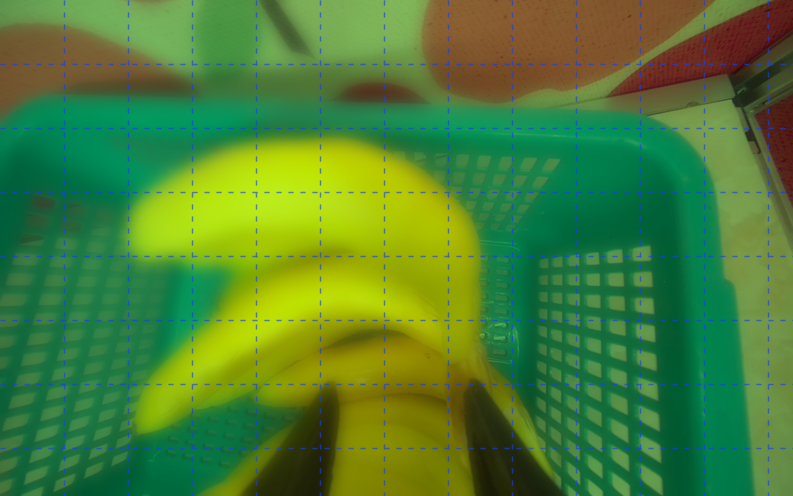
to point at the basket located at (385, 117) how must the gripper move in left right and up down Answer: left 7 mm, up 79 mm
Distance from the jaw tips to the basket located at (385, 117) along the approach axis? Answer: approx. 72 mm
